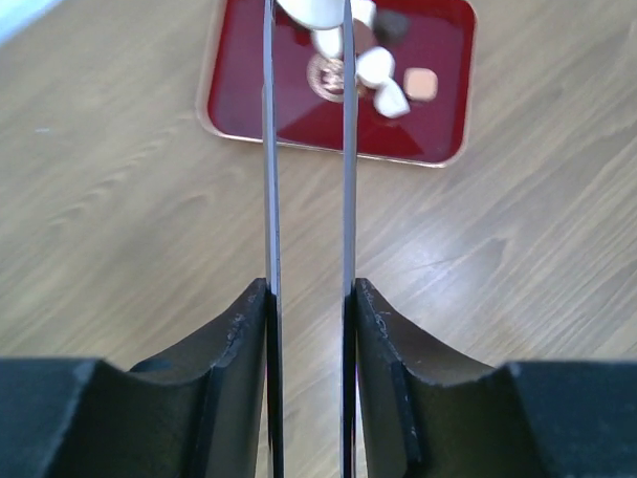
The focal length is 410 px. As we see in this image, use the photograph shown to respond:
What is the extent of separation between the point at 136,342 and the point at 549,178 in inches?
16.07

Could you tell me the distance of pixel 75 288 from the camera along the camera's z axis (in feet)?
1.212

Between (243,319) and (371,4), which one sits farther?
(371,4)

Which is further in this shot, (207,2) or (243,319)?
(207,2)

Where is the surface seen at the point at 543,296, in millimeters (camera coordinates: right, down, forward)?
(204, 52, 371)

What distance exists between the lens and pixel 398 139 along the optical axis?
1.252 ft

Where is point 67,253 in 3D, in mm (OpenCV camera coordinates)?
(-231, 13, 372)

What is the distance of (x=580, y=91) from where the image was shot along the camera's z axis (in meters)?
0.390

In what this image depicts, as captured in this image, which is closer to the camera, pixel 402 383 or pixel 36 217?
pixel 402 383

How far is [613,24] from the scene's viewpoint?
0.396 meters

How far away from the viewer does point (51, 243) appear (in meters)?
0.373

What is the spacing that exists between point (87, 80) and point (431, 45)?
331 millimetres

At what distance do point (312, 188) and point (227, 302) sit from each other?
0.425 feet

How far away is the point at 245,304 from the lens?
0.116 m

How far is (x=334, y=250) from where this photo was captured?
374 millimetres

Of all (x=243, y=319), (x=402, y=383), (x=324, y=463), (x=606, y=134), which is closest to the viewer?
(x=402, y=383)

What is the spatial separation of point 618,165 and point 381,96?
0.234 meters

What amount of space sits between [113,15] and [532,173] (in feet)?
1.409

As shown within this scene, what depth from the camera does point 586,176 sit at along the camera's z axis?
15.04 inches

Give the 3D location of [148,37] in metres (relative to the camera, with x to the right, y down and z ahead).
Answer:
(-0.165, -0.195, 0.391)

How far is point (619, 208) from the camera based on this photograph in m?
0.379

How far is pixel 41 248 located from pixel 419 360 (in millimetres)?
403

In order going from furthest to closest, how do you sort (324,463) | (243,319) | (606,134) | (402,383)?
(606,134), (324,463), (243,319), (402,383)
